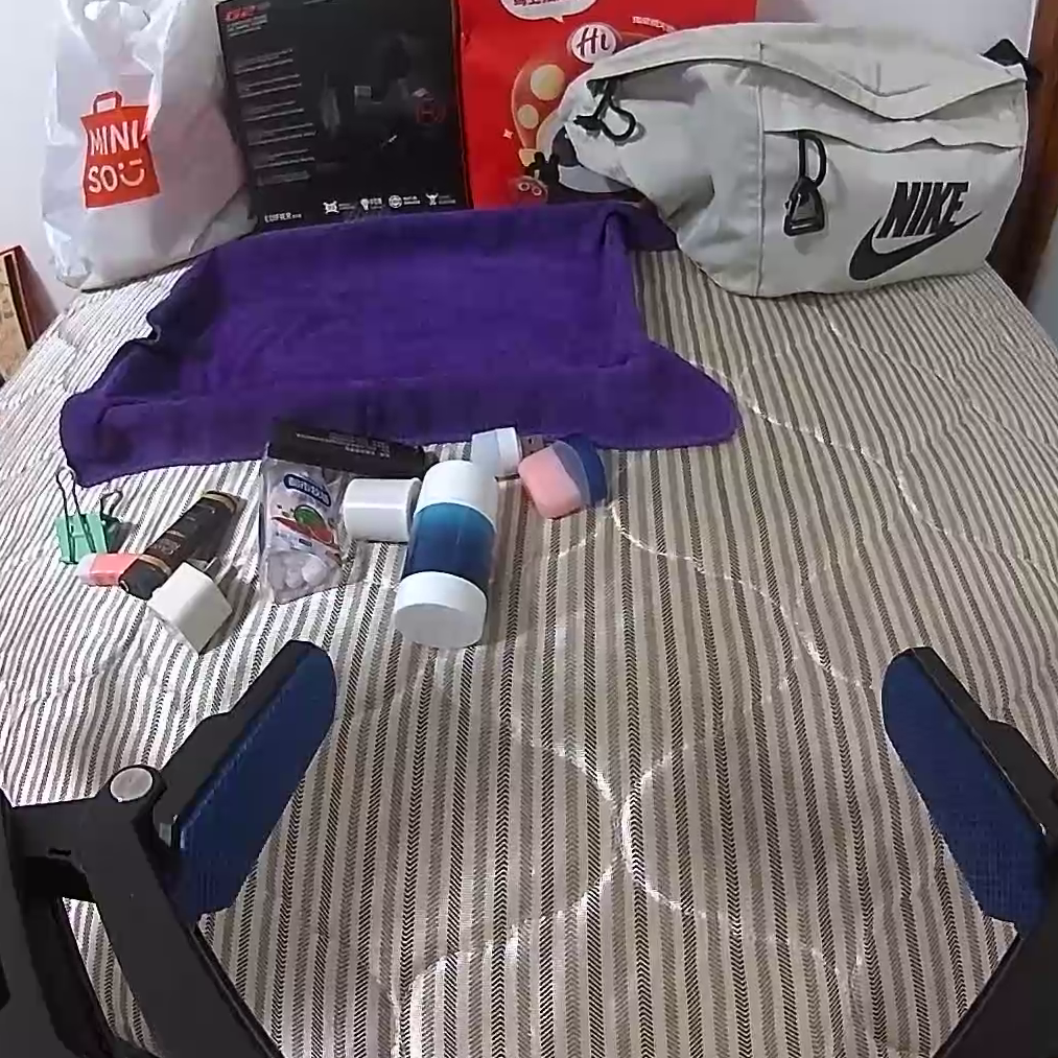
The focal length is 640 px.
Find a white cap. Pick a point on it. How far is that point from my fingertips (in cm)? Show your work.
Where the fingertips would meet: pixel (615, 639), depth ~ 12.9 cm
White cap: pixel (438, 609), depth ~ 23.0 cm
Forward = object depth - fingertip depth = 23.0 - 12.9 = 10.1 cm
Right of the fingertips ~ -6.5 cm
Down from the fingertips ~ 1.8 cm
Total distance = sqrt(forward**2 + right**2 + down**2) = sqrt(10.1**2 + (-6.5)**2 + 1.8**2) = 12.1 cm
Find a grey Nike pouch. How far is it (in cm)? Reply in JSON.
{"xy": [803, 156], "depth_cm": 35.1}
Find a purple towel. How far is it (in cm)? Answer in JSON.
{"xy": [449, 326], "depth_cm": 39.6}
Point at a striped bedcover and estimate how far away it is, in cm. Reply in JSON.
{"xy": [629, 849], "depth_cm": 19.3}
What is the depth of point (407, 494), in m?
0.270
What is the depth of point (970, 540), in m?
0.285
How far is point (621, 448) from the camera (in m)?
0.323
